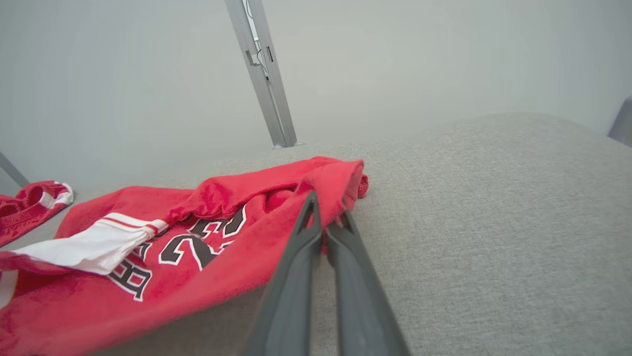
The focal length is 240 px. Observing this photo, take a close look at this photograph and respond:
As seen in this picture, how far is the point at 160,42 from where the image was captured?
594 mm

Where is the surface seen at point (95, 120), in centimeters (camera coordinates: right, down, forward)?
(-67.1, -16.9, 71.9)

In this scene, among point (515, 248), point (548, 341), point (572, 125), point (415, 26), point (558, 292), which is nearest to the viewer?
point (548, 341)

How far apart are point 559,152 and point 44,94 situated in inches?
46.42

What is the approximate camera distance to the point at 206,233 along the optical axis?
0.785 feet

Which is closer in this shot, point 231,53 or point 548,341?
point 548,341

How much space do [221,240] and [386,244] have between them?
151 mm

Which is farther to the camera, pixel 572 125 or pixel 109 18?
pixel 109 18

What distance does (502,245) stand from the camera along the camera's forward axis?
7.64 inches

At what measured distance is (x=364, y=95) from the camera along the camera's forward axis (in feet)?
2.14

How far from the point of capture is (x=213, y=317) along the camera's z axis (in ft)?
0.62

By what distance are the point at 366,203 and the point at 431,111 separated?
530 millimetres

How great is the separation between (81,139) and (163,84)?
378 mm

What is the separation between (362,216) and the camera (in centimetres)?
24.5

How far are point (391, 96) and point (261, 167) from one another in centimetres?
44.6

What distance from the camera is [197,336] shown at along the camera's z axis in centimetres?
17.9

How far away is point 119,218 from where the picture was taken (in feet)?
0.82

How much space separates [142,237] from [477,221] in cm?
31.4

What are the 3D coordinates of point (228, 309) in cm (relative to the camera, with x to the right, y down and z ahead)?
(-6.9, 10.5, 19.1)

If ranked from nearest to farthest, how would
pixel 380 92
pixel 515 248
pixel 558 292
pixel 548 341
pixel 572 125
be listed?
pixel 548 341, pixel 558 292, pixel 515 248, pixel 572 125, pixel 380 92

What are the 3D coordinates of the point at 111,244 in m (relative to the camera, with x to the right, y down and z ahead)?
(-0.191, 0.063, 0.221)

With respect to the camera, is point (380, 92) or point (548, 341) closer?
point (548, 341)

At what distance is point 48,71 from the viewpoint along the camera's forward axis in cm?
63.6
